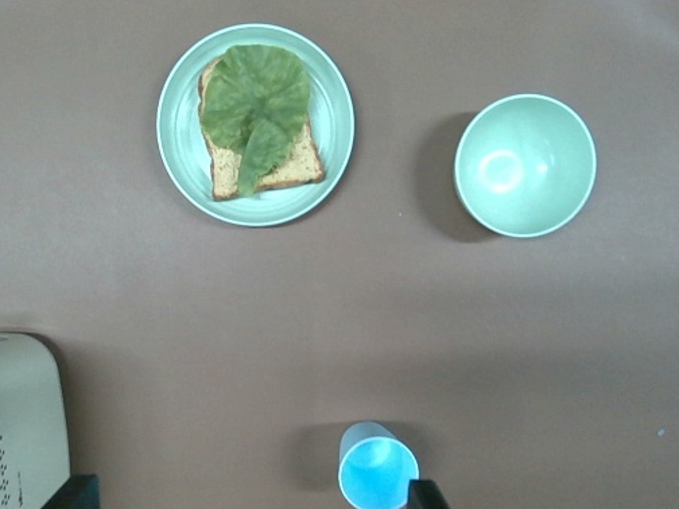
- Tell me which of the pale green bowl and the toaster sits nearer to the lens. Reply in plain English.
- Pretty sure it's the toaster.
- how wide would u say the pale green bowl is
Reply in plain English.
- 5.3 inches
